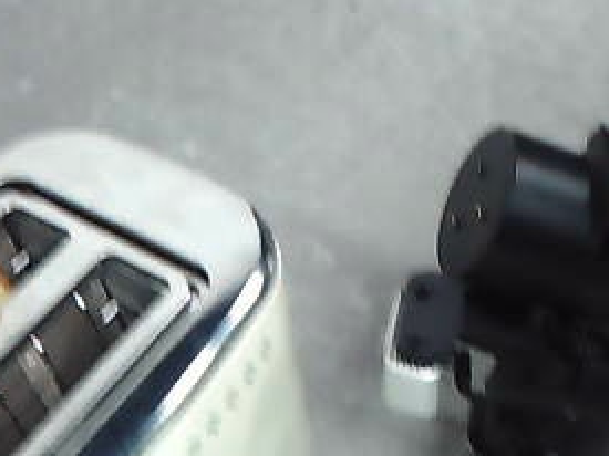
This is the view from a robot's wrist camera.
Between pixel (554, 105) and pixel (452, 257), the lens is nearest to pixel (452, 257).
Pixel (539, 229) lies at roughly 35 centimeters from the camera.
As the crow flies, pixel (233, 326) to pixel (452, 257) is 9 centimeters.
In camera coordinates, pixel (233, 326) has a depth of 39 centimeters.
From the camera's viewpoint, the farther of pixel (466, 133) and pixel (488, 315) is pixel (466, 133).
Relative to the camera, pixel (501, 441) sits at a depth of 44 centimeters.
